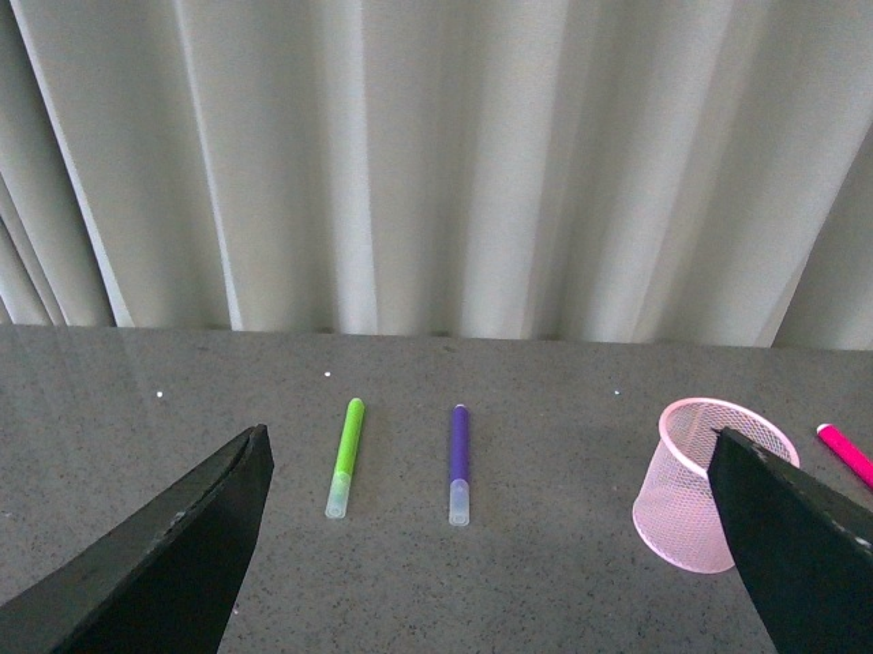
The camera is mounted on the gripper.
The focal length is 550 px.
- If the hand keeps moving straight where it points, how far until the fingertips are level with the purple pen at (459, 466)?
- 27.1 cm.
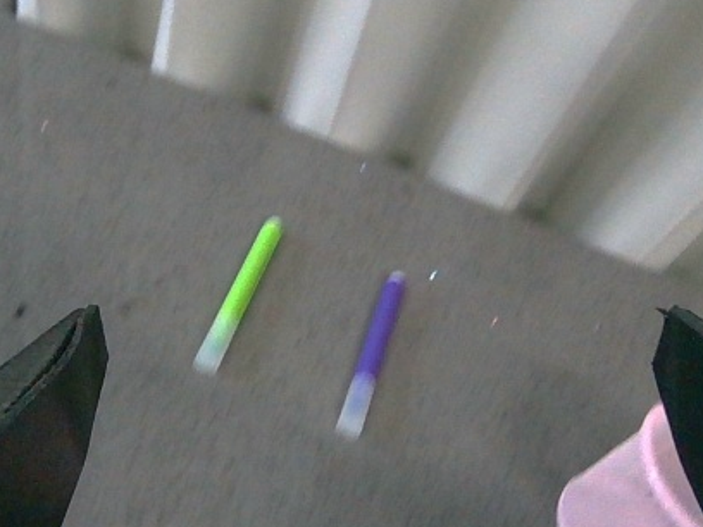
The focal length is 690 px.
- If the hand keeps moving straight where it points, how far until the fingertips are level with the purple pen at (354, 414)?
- 22.5 cm.
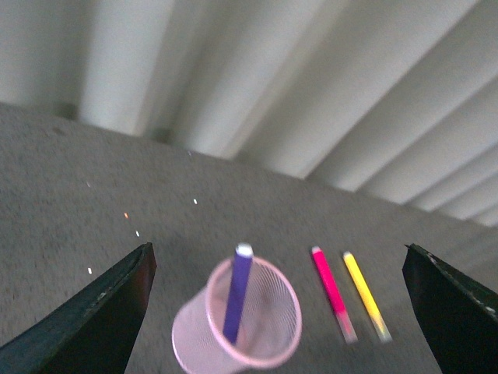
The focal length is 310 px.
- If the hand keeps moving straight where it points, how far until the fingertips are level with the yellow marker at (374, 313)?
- 22.3 cm.
